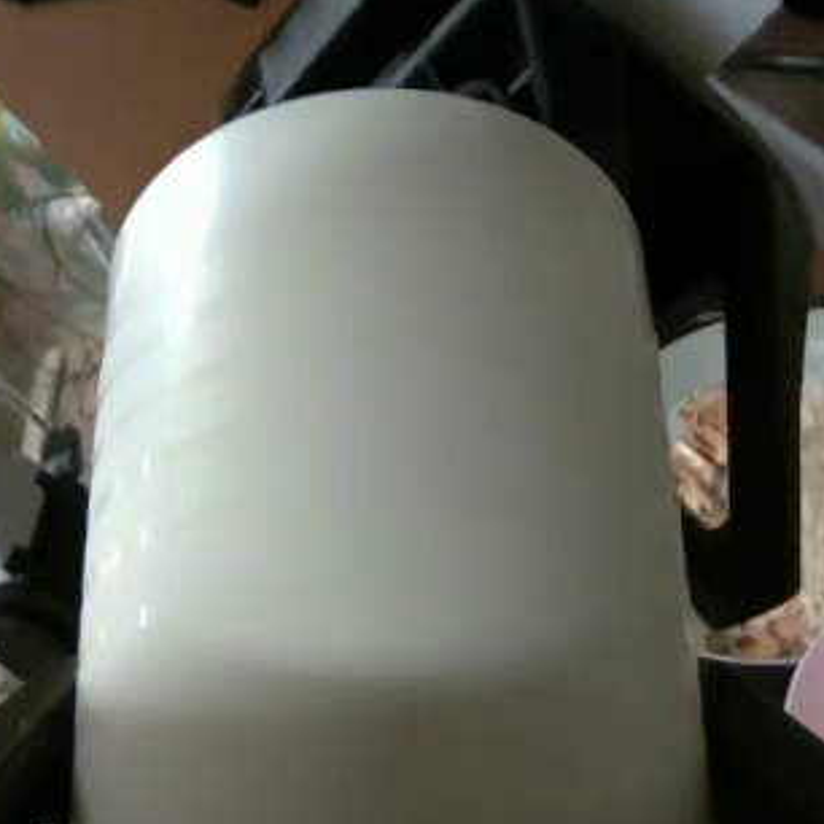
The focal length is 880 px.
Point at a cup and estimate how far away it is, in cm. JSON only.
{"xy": [383, 499], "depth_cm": 7.5}
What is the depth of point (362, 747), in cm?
6.8
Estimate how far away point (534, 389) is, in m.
0.082
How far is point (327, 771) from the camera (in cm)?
6.8
